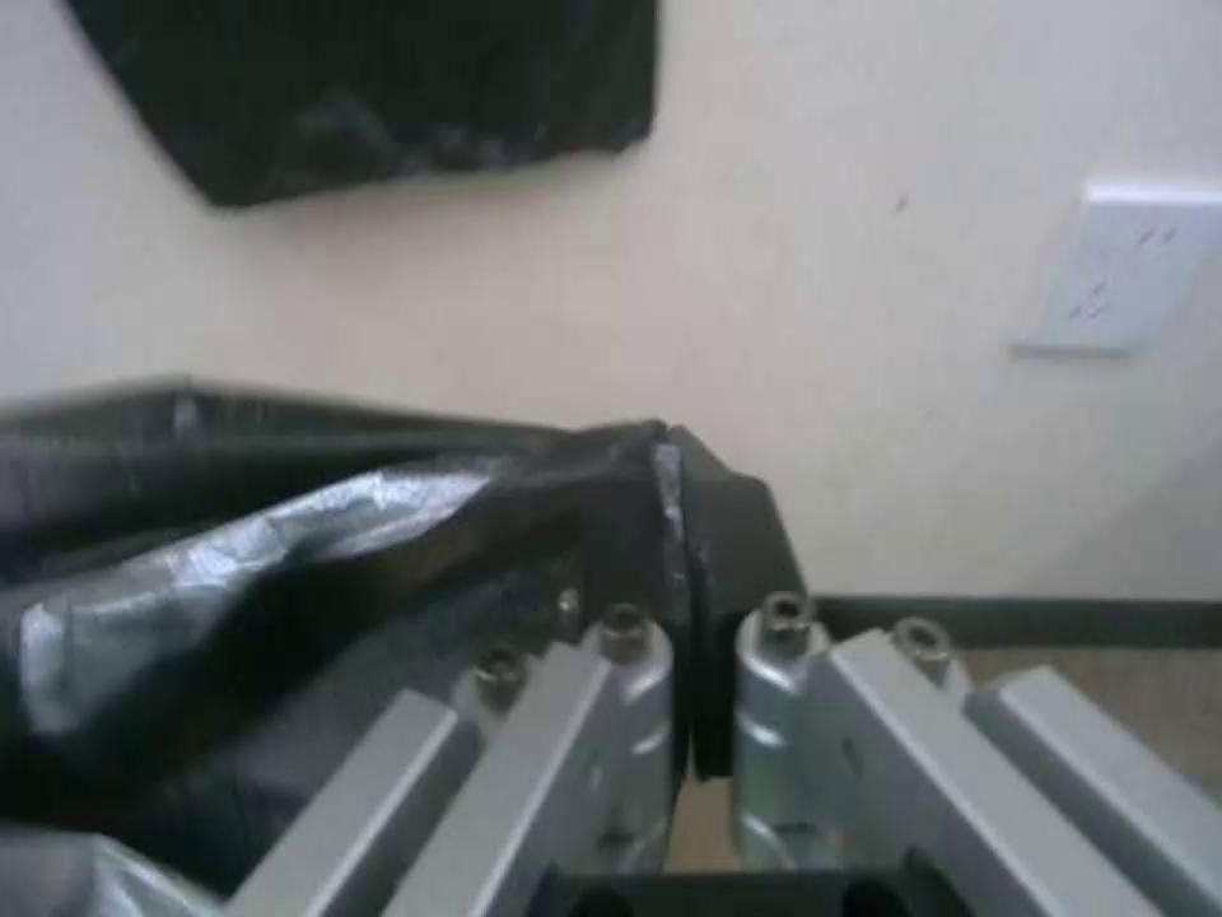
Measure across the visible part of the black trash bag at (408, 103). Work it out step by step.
Actual size ≈ 29.0 cm
Endpoints: (131, 103), (653, 103)
Size in pixels = 653 − 131 = 522 px
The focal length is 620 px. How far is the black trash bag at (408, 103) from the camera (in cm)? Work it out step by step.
Depth = focal length × actual size / size in pixels = 620 × 29.0 / 522 = 34.4 cm
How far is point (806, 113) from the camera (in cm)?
36.1
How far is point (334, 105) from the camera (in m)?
0.340
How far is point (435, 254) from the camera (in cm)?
42.7
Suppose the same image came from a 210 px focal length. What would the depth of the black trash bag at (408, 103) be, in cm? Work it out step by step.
Depth = focal length × actual size / size in pixels = 210 × 29.0 / 522 = 11.7 cm
